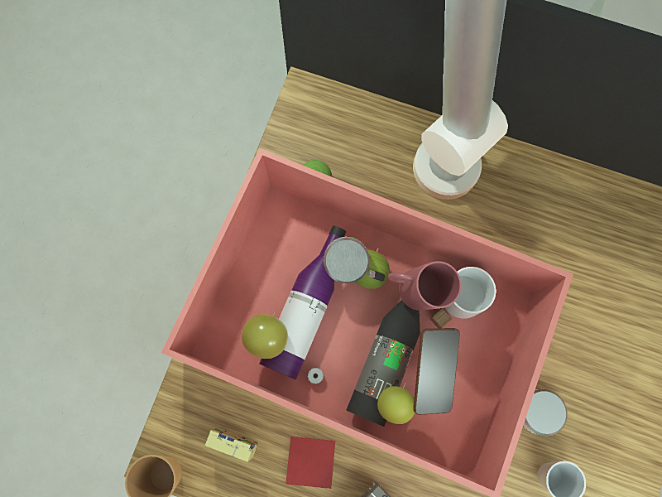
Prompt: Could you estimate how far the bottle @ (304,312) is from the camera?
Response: Its depth is about 1.136 m.

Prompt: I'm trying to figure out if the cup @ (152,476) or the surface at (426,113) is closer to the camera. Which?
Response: The nearer one is the cup @ (152,476).

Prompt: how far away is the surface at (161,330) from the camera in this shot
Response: About 2.127 m from the camera.

